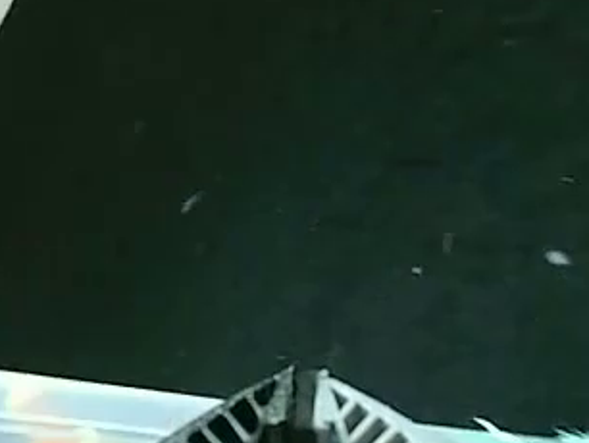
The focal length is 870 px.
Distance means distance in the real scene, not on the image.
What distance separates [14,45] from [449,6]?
29.3 centimetres

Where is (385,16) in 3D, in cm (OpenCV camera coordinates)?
(3.3, -7.4, 31.7)

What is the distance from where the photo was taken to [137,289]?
38.1cm

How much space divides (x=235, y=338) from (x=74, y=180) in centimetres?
14.9

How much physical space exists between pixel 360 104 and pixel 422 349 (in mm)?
95

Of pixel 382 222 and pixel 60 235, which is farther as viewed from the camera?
pixel 60 235

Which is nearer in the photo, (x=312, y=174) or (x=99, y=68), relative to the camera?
(x=312, y=174)

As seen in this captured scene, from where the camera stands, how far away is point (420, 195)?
286 mm

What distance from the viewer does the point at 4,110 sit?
495 mm

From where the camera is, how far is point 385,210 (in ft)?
0.965

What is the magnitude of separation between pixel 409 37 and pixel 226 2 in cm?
10.7

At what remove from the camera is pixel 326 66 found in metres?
0.332

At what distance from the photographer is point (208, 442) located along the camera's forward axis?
117 mm

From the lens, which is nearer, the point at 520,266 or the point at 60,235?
the point at 520,266

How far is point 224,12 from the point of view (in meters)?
0.382

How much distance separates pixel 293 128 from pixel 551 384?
0.147 metres

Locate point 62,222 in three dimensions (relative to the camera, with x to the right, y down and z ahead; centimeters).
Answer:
(-11.1, 0.1, 43.5)

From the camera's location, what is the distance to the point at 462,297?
26.4 centimetres

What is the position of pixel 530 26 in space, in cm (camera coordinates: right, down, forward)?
(7.5, -6.2, 27.3)

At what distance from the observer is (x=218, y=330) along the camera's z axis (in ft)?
1.107
